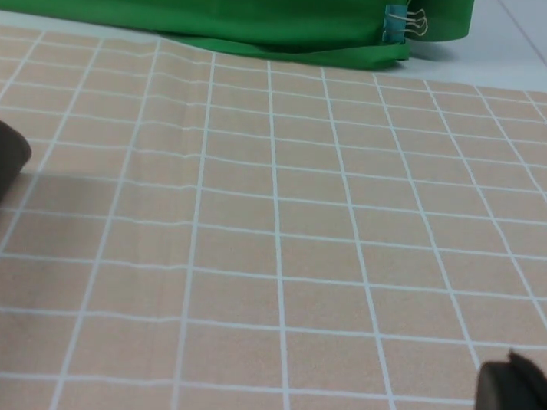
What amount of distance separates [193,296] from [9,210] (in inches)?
4.60

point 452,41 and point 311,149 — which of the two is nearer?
point 311,149

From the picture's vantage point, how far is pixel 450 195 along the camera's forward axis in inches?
18.14

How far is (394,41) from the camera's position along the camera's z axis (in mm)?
631

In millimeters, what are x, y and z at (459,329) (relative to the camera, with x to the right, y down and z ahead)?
(95, 64, 350)

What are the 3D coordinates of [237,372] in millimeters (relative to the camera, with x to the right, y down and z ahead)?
(-16, 75, 308)

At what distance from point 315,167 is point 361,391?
0.641 feet

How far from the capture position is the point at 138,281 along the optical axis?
13.82 inches

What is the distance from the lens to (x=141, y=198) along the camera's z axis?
0.412 metres

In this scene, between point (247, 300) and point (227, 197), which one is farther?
point (227, 197)

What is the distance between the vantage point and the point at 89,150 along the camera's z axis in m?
0.448

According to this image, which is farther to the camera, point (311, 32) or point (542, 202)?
point (311, 32)

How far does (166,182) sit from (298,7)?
0.860ft

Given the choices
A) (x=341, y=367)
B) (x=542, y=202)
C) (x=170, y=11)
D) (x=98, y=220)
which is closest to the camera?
(x=341, y=367)

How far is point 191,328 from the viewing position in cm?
32.8

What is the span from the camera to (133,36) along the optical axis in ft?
2.022

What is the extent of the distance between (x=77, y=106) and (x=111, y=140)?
0.052 meters

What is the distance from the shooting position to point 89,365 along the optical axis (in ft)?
0.991

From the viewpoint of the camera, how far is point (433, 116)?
1.853 ft

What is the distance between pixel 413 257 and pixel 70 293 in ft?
0.614

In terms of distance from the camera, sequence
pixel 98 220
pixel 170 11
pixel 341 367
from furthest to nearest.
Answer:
pixel 170 11, pixel 98 220, pixel 341 367

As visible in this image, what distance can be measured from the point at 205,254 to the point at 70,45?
287 mm

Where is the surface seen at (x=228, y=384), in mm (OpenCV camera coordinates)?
(-20, 78, 302)
